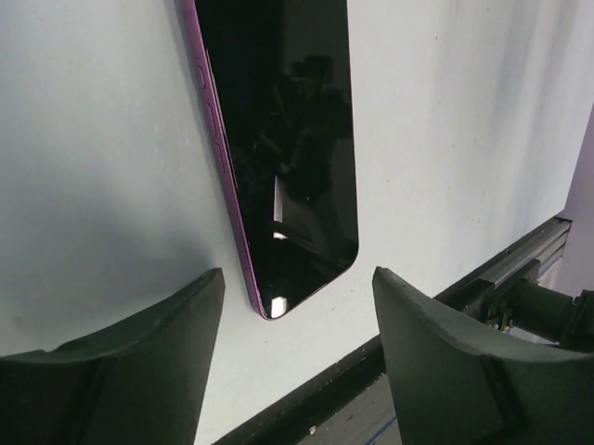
From the wrist camera's view, if the gripper slides left, is it moving away from or toward the black rail located at (498, 271)? away from
Numbering the items starting from the image's left edge, which gets number 1, the phone located at (278, 140) or the black rail located at (498, 271)? the phone
If a fog effect that thickens with distance were added to this image, which of the black rail located at (498, 271) or the phone located at (278, 140) would stay more clearly visible? the phone
If this photo were flipped upside down, would the phone located at (278, 140) appear above the black rail located at (498, 271)? no
